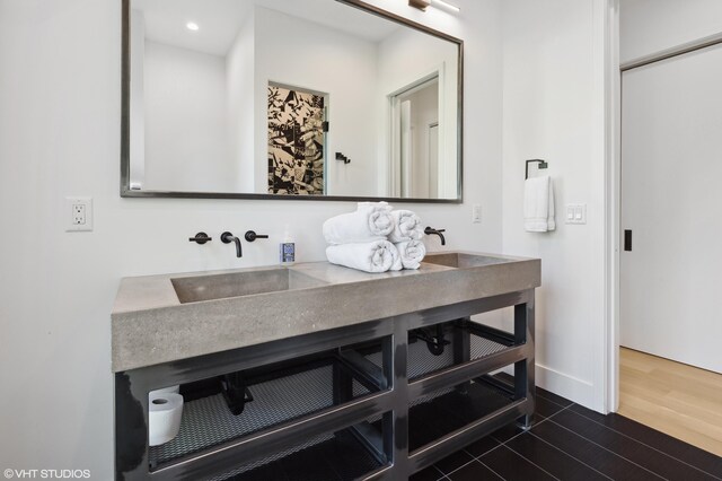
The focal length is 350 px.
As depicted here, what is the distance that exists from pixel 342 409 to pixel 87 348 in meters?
0.97

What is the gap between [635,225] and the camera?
2826 millimetres

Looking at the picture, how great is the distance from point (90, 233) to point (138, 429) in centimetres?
77

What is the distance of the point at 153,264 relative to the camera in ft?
4.58

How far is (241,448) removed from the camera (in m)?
1.03

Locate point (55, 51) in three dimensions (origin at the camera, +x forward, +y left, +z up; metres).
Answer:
(1.24, 1.07, 0.66)

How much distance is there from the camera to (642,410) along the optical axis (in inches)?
79.0

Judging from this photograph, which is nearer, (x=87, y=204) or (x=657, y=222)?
(x=87, y=204)

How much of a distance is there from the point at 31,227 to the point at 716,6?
3.98 metres

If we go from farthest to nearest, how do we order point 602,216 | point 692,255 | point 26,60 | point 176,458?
point 692,255, point 602,216, point 26,60, point 176,458

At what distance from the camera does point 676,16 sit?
2533 mm

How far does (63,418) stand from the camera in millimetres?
1279

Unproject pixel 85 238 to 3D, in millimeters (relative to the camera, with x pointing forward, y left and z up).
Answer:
(1291, 1008, 6)

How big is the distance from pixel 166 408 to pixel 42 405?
20.5 inches

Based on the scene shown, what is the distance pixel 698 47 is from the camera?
2.47m

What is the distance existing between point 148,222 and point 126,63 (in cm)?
60

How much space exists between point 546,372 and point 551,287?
21.6 inches

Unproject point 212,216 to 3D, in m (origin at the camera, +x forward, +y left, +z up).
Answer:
(1.51, 0.63, 0.10)

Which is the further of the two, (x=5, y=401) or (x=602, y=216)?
(x=602, y=216)

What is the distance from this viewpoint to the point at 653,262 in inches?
108

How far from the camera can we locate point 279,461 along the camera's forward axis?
1601 mm

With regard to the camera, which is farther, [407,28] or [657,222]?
[657,222]

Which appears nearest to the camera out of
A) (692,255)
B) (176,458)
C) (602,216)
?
(176,458)
